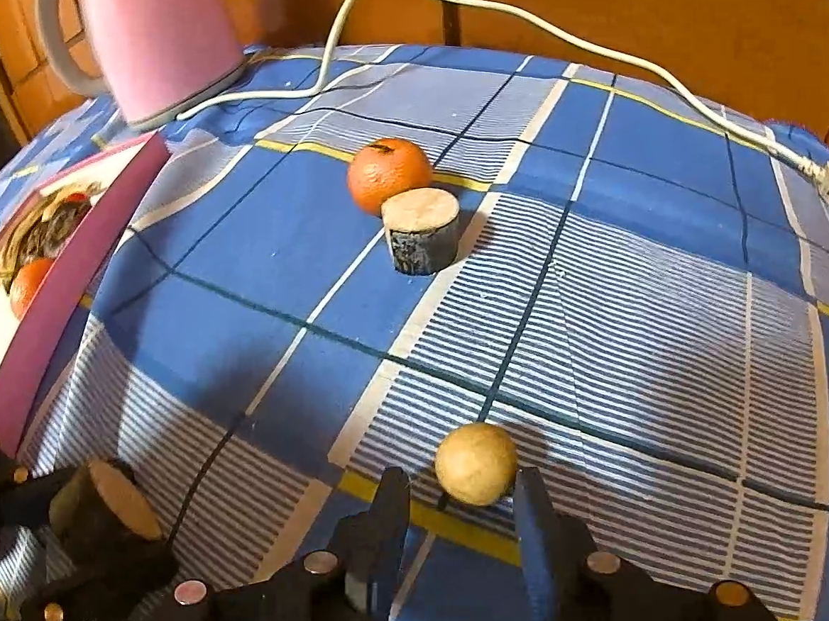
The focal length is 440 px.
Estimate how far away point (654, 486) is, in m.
0.124
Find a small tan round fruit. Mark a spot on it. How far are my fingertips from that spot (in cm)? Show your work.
Where the fingertips would meet: pixel (464, 483), depth: about 12.9 cm
Small tan round fruit: pixel (475, 462), depth: about 11.0 cm
Forward = object depth - fingertip depth = 11.0 - 12.9 = -1.9 cm
Right of the fingertips: about 0.3 cm
Down from the fingertips: about -1.1 cm
Total distance = sqrt(forward^2 + right^2 + down^2) = sqrt((-1.9)^2 + 0.3^2 + (-1.1)^2) = 2.2 cm
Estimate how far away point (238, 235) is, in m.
0.191
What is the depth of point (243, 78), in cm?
31.8
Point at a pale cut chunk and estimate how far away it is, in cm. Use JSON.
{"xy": [421, 230], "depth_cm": 15.5}
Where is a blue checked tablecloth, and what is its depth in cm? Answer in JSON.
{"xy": [683, 329], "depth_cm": 15.5}
